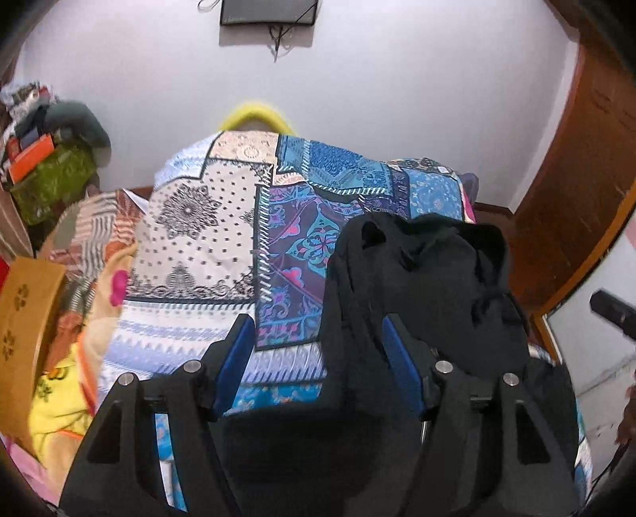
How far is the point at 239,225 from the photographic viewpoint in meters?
0.356

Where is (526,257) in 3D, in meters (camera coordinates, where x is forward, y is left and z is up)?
(1.388, -1.609, -0.003)

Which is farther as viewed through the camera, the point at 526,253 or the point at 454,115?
the point at 526,253

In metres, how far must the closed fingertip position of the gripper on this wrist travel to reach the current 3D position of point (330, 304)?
0.116

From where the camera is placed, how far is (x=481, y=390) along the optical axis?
0.200 feet

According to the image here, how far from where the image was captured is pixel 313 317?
0.276m

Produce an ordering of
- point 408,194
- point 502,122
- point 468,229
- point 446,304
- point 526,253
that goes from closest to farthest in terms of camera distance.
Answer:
point 446,304 → point 468,229 → point 408,194 → point 502,122 → point 526,253

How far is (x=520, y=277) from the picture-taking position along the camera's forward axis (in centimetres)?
121.9

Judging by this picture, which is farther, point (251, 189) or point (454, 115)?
point (454, 115)

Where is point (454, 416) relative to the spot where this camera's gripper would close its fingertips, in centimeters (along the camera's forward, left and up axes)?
(-8.0, -3.9, -1.1)

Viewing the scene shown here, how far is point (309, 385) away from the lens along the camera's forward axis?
0.241m

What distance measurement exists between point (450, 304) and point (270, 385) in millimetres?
217

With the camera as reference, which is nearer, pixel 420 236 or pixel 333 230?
pixel 420 236

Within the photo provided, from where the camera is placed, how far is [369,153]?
1263mm

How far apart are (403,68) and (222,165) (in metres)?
1.080

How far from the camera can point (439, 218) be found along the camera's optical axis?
260 mm

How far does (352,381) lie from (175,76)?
4.242 ft

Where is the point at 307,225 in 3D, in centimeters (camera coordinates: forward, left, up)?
(36.5, 1.7, 4.7)

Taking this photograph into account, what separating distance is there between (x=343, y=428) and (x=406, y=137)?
1385mm

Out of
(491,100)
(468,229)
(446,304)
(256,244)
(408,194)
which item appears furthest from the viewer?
(491,100)

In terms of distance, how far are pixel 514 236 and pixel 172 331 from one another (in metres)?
2.226

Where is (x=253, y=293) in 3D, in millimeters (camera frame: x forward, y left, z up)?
(317, 87, -49)

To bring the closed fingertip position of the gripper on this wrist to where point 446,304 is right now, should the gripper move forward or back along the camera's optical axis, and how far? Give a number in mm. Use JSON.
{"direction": "forward", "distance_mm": 59}

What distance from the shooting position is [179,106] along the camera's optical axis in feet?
2.855

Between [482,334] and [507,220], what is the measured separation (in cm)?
216.8

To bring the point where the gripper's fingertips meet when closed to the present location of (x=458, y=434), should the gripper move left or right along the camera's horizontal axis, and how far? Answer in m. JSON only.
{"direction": "right", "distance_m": 0.038}

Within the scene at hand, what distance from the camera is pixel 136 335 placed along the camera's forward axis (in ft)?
0.863
